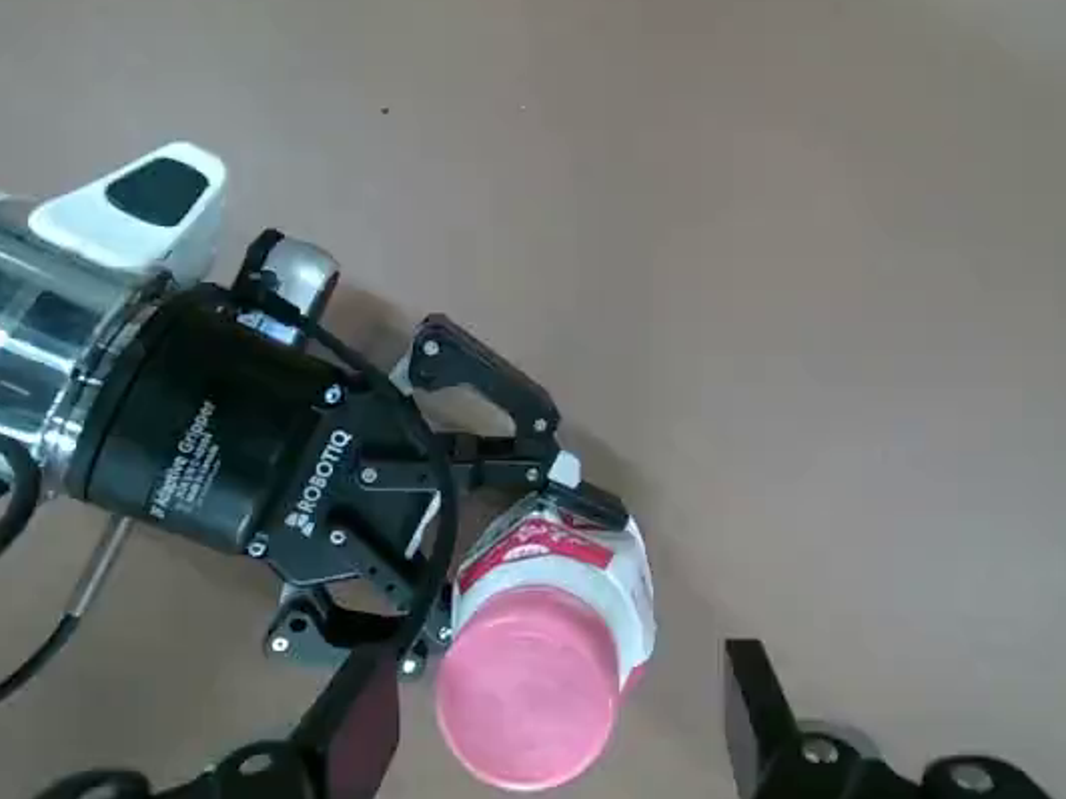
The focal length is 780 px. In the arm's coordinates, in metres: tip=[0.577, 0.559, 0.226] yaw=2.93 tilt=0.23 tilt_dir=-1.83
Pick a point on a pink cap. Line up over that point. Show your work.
Pink cap: pixel (527, 685)
Going straight down, the gripper lands at: (567, 649)
Gap right in the picture ≈ -0.009 m
Gap up in the picture ≈ -0.007 m
Picture right, in the arm's axes = (cos(yaw), sin(yaw)) = (cos(2.93), sin(2.93)) = (-0.978, 0.210)
Picture up, in the arm's axes = (-sin(yaw), cos(yaw)) = (-0.210, -0.978)
Move = gap right · picture right + gap up · picture up = -0.009 · (-0.978, 0.210) + (-0.007) · (-0.210, -0.978) = (0.010, 0.005) m
Goal = tip + move = (0.577, 0.559) + (0.010, 0.005) = (0.587, 0.564) m
Distance to move = √(0.010² + 0.005²) = 0.011 m
Lined up to begin with (within 0.02 m)? 0.011 < 0.02, so yes
